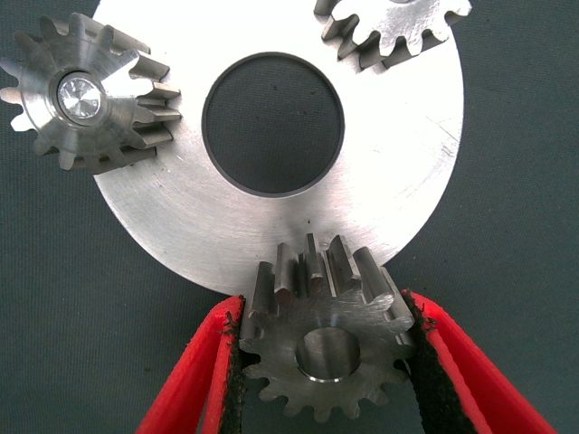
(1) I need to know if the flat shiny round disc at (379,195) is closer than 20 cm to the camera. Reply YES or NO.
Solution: YES.
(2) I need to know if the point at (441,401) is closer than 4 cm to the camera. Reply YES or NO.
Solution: NO.
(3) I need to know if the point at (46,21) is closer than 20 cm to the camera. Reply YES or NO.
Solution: YES.
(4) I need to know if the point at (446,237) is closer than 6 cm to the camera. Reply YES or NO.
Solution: NO.
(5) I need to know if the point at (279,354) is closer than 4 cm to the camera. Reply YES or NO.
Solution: NO.
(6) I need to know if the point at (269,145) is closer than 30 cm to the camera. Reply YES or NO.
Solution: YES.
